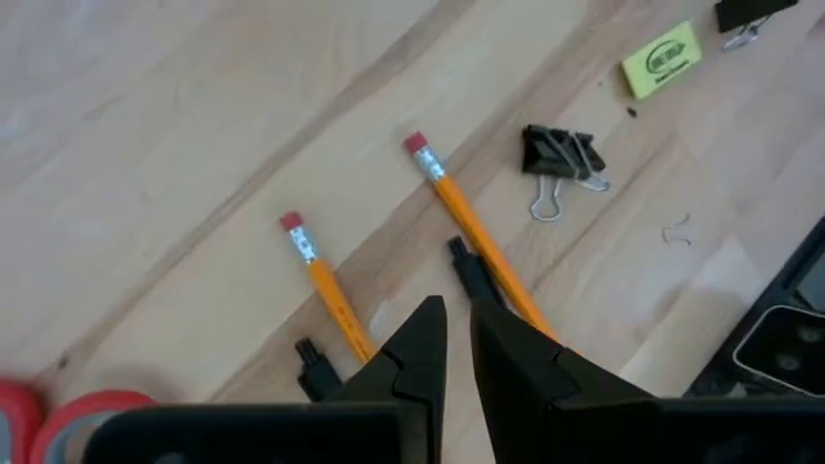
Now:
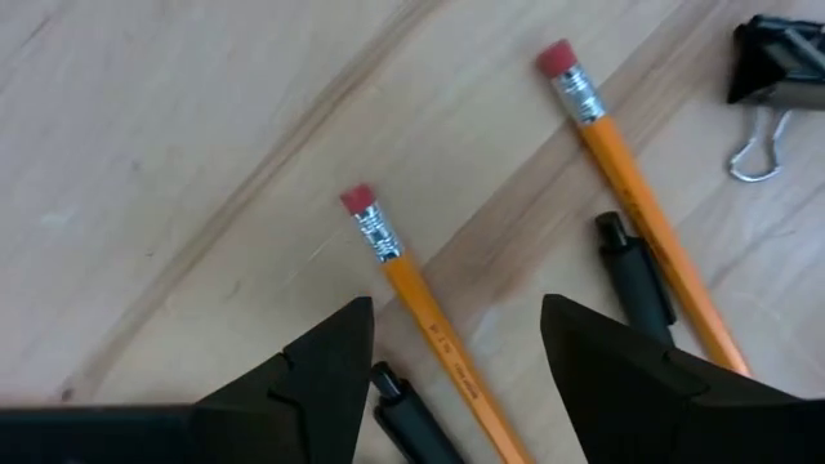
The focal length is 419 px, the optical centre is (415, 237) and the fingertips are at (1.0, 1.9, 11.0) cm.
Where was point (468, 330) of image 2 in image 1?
[368, 316]
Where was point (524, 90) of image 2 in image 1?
[398, 161]
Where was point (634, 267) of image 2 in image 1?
[475, 273]
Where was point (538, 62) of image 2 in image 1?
[405, 144]
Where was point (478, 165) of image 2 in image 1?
[369, 206]
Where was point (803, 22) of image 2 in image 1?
[556, 130]
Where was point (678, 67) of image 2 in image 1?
[492, 150]
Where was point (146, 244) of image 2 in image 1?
[143, 248]
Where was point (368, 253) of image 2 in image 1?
[296, 258]
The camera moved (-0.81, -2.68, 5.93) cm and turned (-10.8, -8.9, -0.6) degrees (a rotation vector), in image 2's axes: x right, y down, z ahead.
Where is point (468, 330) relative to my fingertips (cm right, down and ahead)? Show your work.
Same point in image 1: (368, 316)
Lens distortion: small
With the camera's turn undone = (368, 316) rotated by (10.8, 8.9, 0.6) degrees = (433, 236)
Disparity in y = 236 - 330 = -94 px
Pixels from centre = 236 - 237 = -1 px
Depth = (focal length * move down - pixels from centre * move ahead) / disparity = (419 * (-2.68) - (-1) * 5.93) / (-94) = (-1122.92 - (-5.93)) / (-94) = -1116.99 / (-94) = 11.9 cm
Right of the camera = (x - centre x) * depth / focal length = (468 - 415) * 11.9 / 419 = 1.5 cm
Down from the camera = (y - centre y) * depth / focal length = (330 - 237) * 11.9 / 419 = 2.6 cm
Offset = (right, down, depth) - fingertips = (1.5, 2.6, 11.9) - (1.0, 1.9, 11.0) = (0.5, 0.7, 0.9) cm
Between the fingers? maybe
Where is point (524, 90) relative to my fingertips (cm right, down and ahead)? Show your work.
Same point in image 1: (398, 161)
Lens distortion: small
With the camera's turn undone = (398, 161) rotated by (10.8, 8.9, 0.6) degrees = (466, 75)
Disparity in x = 466 - 524 = -58 px
Pixels from centre = 466 - 415 = 51 px
Depth = (focal length * move right - pixels from centre * move ahead) / disparity = (419 * (-0.81) - 51 * 5.93) / (-58) = (-339.39 - 302.43) / (-58) = -641.82 / (-58) = 11.1 cm
Right of the camera = (x - centre x) * depth / focal length = (524 - 415) * 11.1 / 419 = 2.9 cm
Down from the camera = (y - centre y) * depth / focal length = (90 - 237) * 11.1 / 419 = -3.9 cm
Offset = (right, down, depth) - fingertips = (2.9, -3.9, 11.1) - (1.0, 1.9, 11.0) = (1.9, -5.8, 0.1) cm
Between the fingers? no
